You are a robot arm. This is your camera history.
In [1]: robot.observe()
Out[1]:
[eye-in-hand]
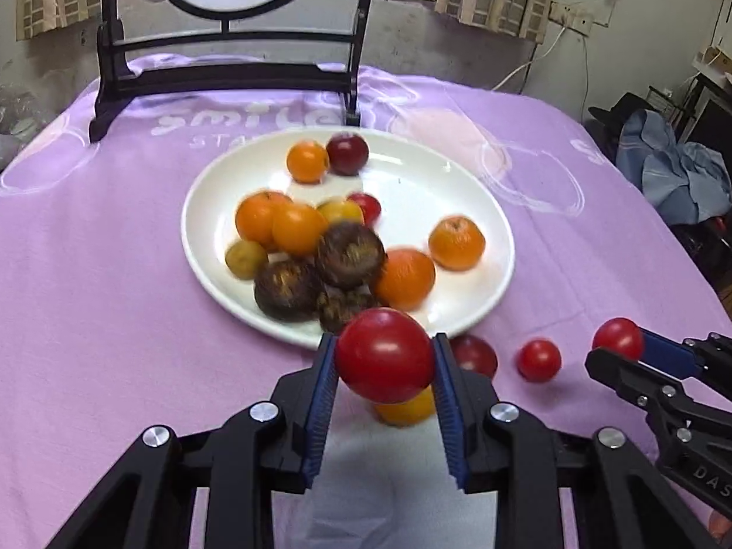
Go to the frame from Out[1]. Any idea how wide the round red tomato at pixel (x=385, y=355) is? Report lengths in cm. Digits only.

3.2

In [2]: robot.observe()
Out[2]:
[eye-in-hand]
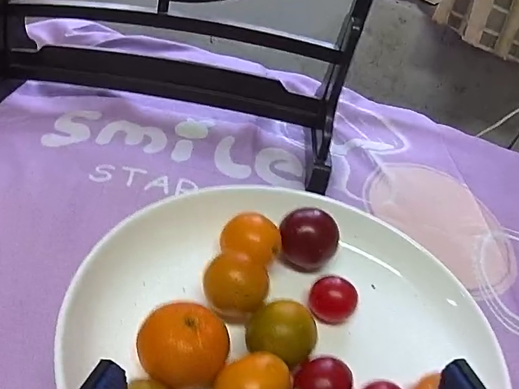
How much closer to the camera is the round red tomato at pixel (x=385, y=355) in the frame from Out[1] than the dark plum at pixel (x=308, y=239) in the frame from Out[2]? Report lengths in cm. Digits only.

17.6

